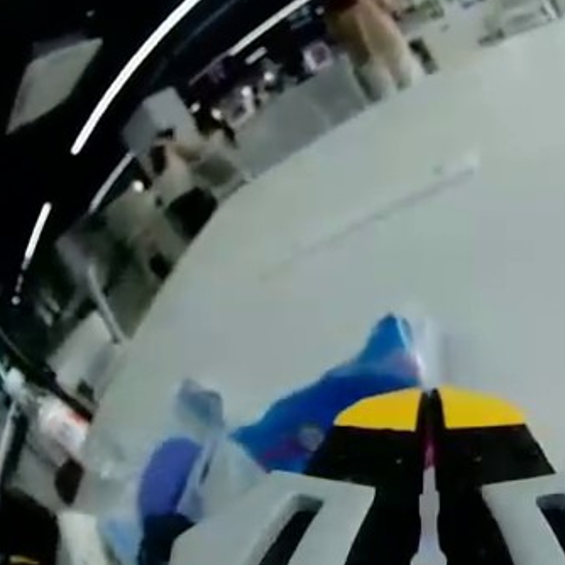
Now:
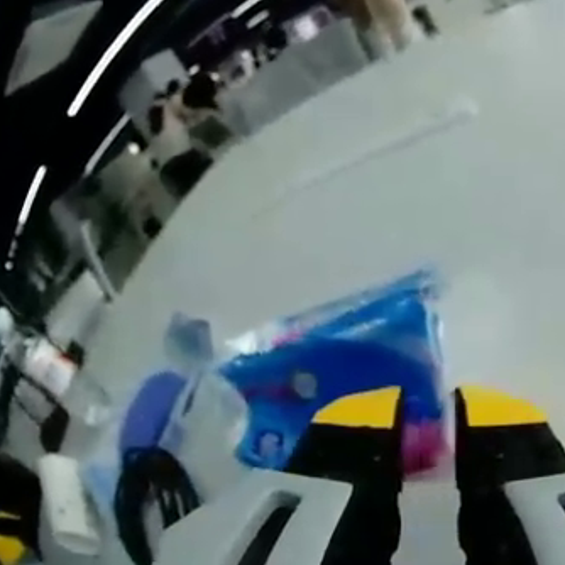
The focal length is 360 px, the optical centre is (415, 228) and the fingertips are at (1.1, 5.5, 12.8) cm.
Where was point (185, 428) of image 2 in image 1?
[203, 496]
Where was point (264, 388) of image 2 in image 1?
[275, 448]
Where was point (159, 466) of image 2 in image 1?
[179, 527]
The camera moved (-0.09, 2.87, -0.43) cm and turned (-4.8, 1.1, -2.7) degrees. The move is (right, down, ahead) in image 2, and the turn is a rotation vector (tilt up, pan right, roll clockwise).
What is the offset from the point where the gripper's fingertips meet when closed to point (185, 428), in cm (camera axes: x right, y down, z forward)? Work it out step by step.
In image 1: (203, 496)
Lens distortion: too large to triangulate
Estimated depth: about 19.1 cm
Right of the camera: about -16.7 cm
Down from the camera: about 14.5 cm
Offset = (right, down, depth) - fingertips = (-16.7, 14.5, 19.1) - (1.1, 5.5, 12.8) = (-17.8, 9.0, 6.3) cm
If I closed now, would that point be between the fingertips? no
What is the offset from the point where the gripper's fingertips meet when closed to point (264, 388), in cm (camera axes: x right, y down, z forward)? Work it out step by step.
In image 1: (275, 448)
Lens distortion: too large to triangulate
Estimated depth: about 17.0 cm
Right of the camera: about -8.2 cm
Down from the camera: about 8.7 cm
Offset = (right, down, depth) - fingertips = (-8.2, 8.7, 17.0) - (1.1, 5.5, 12.8) = (-9.3, 3.2, 4.2) cm
If I closed now, would that point be between the fingertips? no
